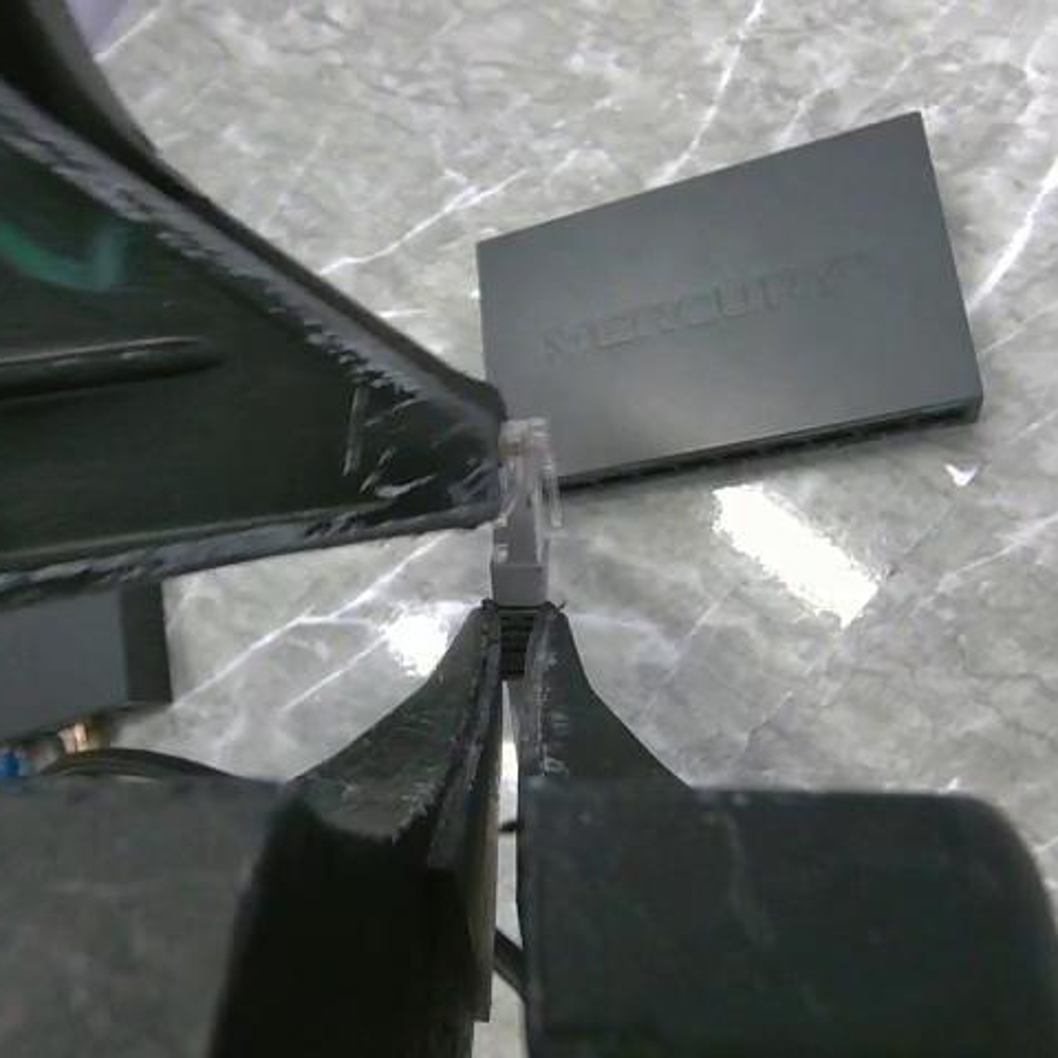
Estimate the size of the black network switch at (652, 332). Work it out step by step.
True span ≈ 15.7 cm
Endpoints: (485, 371), (953, 262)
Span in the image = √((953 - 485)² + (371 - 262)²) = 481 px
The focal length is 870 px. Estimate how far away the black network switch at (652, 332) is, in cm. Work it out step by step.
Depth = focal length · true span / span in the image = 870 · 15.7 / 481 = 28.4 cm
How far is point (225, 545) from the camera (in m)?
0.101
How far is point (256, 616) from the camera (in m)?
0.361
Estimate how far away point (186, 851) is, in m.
0.032
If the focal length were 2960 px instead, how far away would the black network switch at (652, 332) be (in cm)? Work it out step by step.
Depth = focal length · true span / span in the image = 2960 · 15.7 / 481 = 96.6 cm
